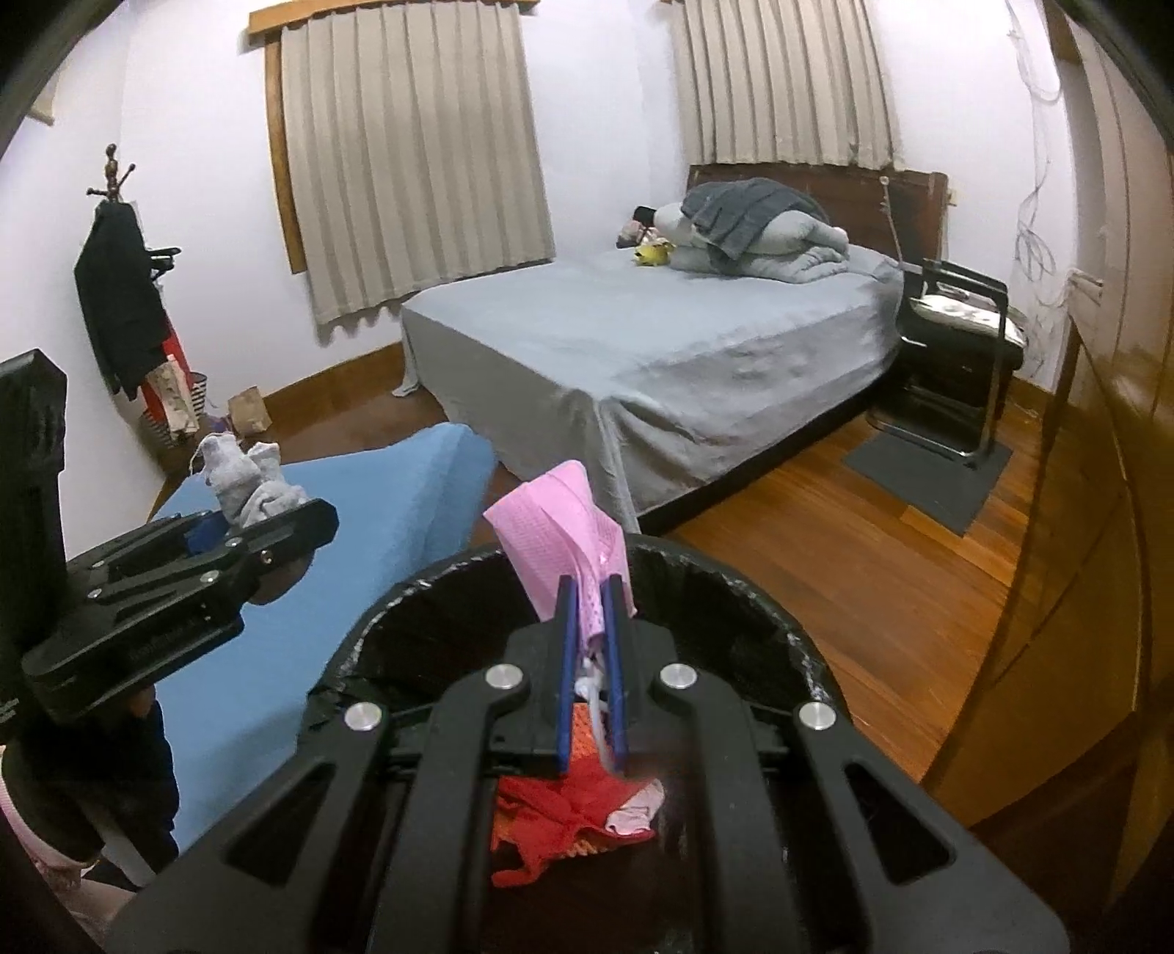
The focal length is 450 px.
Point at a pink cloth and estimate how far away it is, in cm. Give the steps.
Location: (558, 529)
Edge pixels: (521, 584), (621, 530)
Apparent span = √((621 - 521)² + (584 - 530)²) = 114 px
Physical span ≈ 3.7 cm
Depth = focal length · physical span / apparent span = 450 · 3.7 / 114 = 14.6 cm
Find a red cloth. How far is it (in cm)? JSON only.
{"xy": [565, 815], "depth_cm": 27.8}
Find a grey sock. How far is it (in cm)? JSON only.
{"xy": [234, 485], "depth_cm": 13.6}
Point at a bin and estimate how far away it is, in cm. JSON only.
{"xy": [800, 660], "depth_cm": 23.7}
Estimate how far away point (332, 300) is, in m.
2.075
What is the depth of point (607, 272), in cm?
180.5
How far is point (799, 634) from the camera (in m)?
0.251
